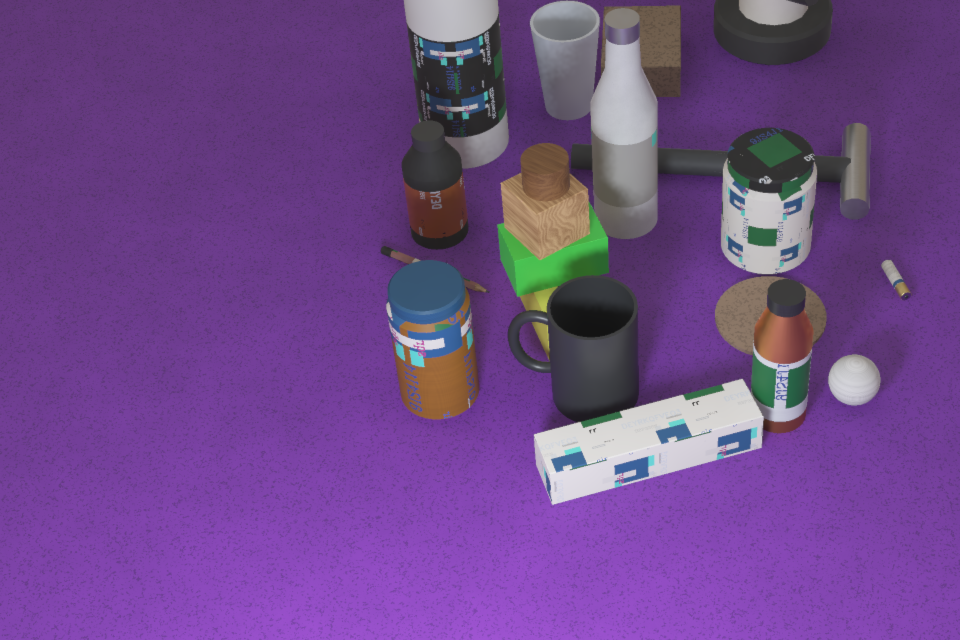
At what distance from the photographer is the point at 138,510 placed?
143.2cm

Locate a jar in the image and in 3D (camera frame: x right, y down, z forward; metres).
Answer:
(768, 200), at (0.252, -0.104, 1.499)

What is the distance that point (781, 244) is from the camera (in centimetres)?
153.6

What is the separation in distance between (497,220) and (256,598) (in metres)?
0.47

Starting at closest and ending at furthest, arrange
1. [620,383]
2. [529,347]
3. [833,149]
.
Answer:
[620,383], [529,347], [833,149]

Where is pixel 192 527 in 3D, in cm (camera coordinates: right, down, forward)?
(-23.7, 17.1, 141.5)

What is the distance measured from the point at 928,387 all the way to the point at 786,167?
22.5 centimetres

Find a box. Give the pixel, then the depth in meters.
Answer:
(648, 441), 1.389 meters

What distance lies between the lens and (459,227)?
161.8cm

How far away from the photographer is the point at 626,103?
151.0 centimetres

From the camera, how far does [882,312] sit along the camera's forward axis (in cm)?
152.6

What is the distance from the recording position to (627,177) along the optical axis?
61.49 inches

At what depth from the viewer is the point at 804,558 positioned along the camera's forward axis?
1347 millimetres

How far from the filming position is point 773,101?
5.716ft

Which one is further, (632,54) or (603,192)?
(603,192)

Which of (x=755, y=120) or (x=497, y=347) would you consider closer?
(x=497, y=347)

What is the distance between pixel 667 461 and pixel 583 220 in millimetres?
221

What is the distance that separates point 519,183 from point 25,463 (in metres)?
0.49

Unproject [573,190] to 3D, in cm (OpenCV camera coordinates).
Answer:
(7.9, -10.9, 144.7)
